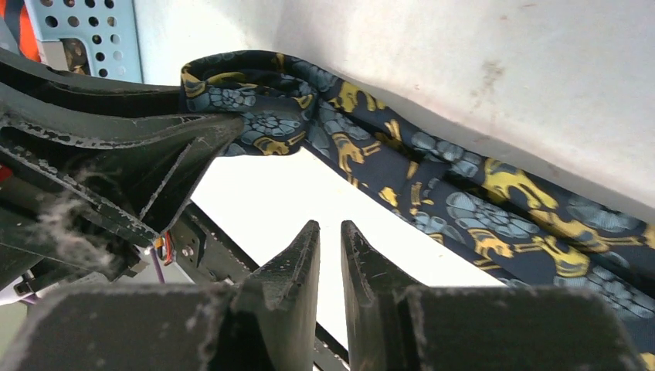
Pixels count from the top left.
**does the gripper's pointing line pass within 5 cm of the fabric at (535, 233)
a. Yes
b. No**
b. No

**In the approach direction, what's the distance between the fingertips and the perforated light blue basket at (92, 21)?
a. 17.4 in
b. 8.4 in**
b. 8.4 in

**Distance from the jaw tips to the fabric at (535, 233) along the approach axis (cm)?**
0.5 cm

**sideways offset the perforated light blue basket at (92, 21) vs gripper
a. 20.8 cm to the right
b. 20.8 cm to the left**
b. 20.8 cm to the left

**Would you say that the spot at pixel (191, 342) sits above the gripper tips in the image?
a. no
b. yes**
a. no

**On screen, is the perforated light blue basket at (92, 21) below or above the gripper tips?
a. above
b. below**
a. above

